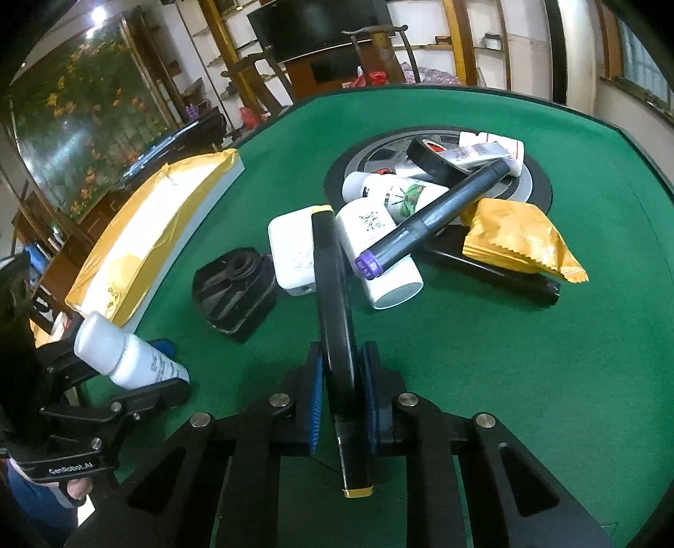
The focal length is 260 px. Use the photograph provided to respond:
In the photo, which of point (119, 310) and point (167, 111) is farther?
point (167, 111)

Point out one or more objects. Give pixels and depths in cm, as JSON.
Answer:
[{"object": "round dark disc", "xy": [535, 186], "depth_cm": 17.9}, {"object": "gold foil packet", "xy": [518, 240], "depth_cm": 10.6}, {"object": "leaf-labelled bottle", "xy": [396, 190], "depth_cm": 16.5}, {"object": "white tube", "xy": [480, 151], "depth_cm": 16.5}, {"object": "flat white box", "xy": [293, 248], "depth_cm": 15.4}, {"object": "long black marker", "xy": [334, 320], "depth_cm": 11.3}]

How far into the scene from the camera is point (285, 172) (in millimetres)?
303

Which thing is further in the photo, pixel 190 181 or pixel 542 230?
pixel 190 181

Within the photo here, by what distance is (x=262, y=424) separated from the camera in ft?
0.217

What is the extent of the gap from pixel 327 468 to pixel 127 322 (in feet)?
0.726

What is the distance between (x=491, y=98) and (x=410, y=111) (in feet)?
0.685

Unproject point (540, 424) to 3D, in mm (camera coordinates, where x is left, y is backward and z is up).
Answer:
(-99, -85, -68)

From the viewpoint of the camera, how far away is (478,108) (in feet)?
1.065

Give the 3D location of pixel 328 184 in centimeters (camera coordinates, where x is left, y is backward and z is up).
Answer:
(1.0, -25.3, 10.5)

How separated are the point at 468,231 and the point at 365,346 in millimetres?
104

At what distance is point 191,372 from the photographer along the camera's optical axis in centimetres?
15.7

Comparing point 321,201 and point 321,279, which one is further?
point 321,201

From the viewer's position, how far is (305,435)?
0.218 feet

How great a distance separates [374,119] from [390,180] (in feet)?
0.873

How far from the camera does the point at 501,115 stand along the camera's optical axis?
0.292 m

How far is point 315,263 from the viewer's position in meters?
0.128

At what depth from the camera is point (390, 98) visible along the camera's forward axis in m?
0.431
